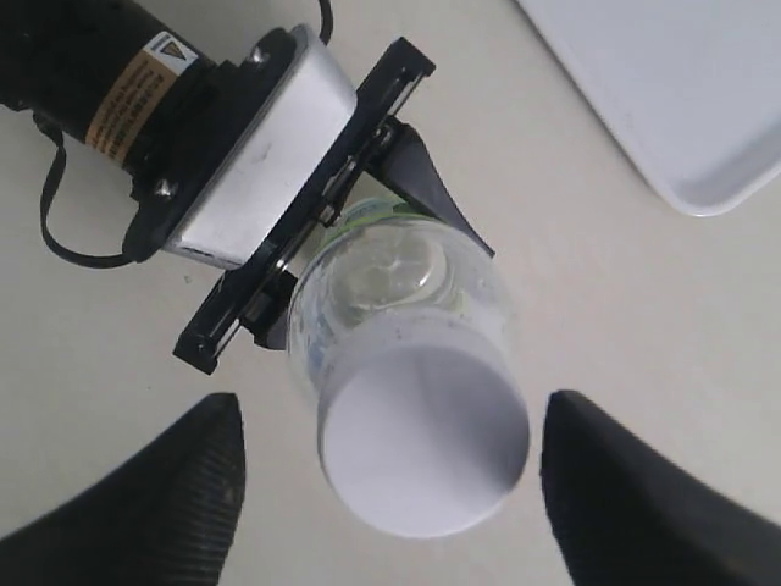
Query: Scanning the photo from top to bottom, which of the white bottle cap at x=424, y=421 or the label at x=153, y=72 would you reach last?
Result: The white bottle cap.
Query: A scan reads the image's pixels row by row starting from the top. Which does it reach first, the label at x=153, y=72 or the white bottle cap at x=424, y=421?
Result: The label.
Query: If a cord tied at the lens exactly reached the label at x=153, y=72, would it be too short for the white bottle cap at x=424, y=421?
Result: No.
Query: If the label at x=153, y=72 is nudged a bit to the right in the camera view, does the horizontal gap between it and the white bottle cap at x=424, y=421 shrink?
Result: Yes.
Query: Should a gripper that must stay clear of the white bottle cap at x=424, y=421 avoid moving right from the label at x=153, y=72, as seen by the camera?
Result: Yes.
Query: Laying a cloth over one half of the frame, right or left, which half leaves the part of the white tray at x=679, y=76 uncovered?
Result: Left.
